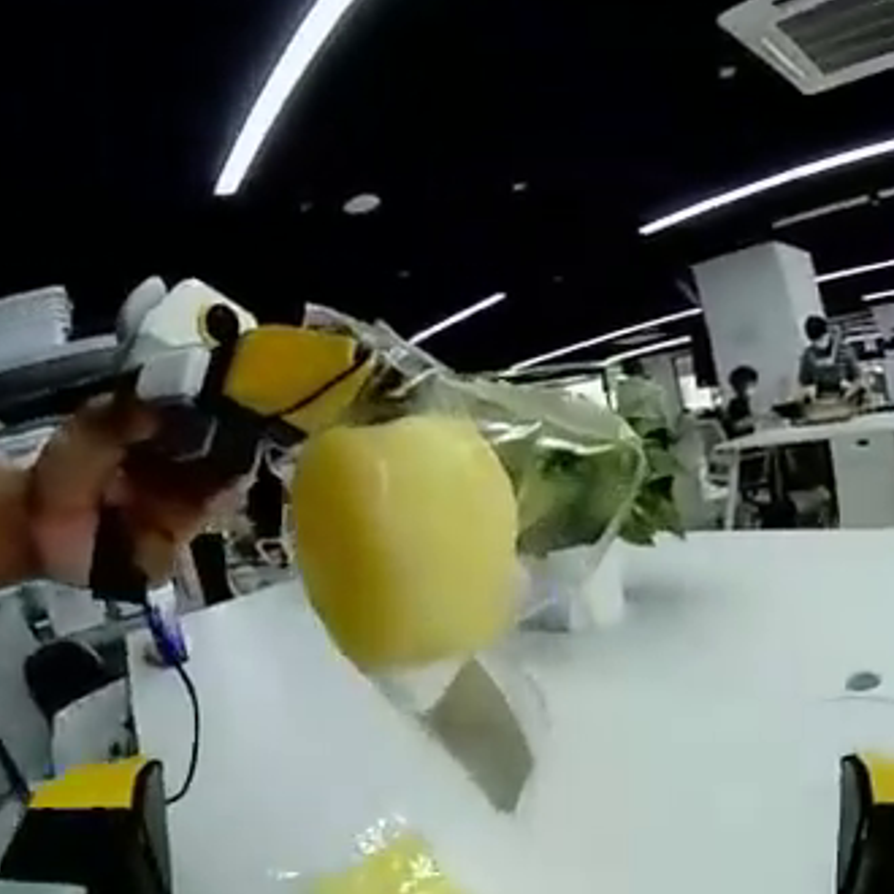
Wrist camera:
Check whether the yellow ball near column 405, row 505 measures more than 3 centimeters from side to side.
yes
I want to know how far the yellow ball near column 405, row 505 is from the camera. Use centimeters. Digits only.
14.3
